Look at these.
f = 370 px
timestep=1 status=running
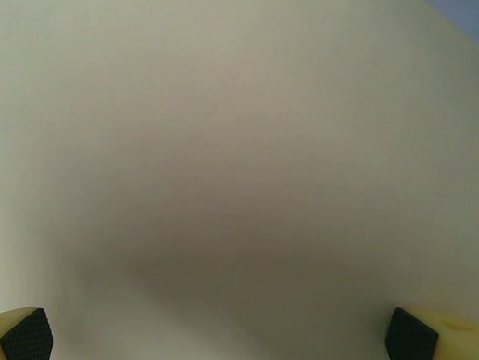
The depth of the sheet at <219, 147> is 3.6 inches.
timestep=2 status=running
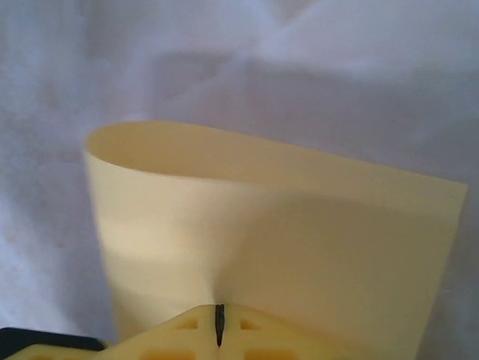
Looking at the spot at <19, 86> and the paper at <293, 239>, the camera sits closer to the paper at <293, 239>.
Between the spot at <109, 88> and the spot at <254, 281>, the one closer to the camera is the spot at <254, 281>.
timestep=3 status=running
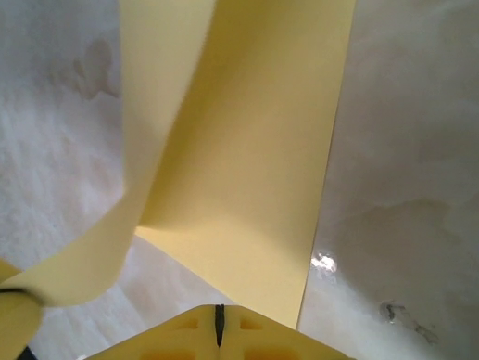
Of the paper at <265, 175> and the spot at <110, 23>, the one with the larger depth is the spot at <110, 23>.
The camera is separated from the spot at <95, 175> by 7.5 inches.
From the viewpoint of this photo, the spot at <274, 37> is 4.0 inches away.
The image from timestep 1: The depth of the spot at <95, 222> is 3.8 inches.
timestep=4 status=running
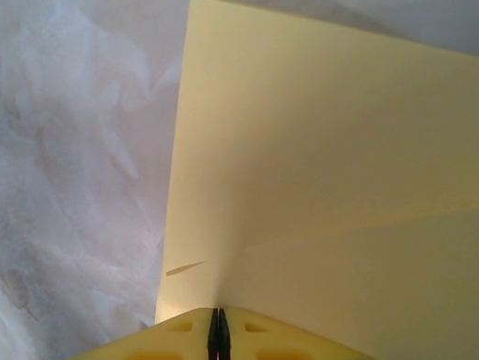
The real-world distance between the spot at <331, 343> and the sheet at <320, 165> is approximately 1.4 inches.
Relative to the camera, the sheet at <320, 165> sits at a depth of 2.9 inches.
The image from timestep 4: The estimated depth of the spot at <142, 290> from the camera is 4.5 inches.
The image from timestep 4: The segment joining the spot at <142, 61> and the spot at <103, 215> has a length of 2.1 inches.
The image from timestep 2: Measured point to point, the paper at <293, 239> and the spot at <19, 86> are 6.9 inches apart.
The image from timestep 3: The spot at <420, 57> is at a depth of 3.1 inches.
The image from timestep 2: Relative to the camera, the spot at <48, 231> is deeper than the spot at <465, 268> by 4.3 inches.
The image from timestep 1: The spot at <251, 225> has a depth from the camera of 3.7 inches.
